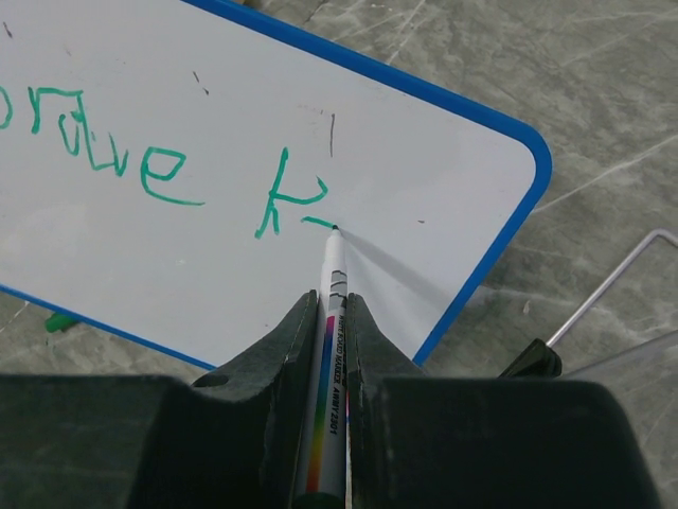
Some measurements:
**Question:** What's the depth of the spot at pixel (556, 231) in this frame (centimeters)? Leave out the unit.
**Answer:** 27

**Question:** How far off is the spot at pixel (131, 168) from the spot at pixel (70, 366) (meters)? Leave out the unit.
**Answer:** 0.21

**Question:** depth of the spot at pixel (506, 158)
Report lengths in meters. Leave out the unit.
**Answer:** 0.16

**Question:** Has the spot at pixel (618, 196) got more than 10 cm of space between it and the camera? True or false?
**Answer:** true

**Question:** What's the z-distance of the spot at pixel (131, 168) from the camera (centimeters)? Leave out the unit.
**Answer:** 20

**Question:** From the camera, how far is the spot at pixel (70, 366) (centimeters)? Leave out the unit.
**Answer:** 32

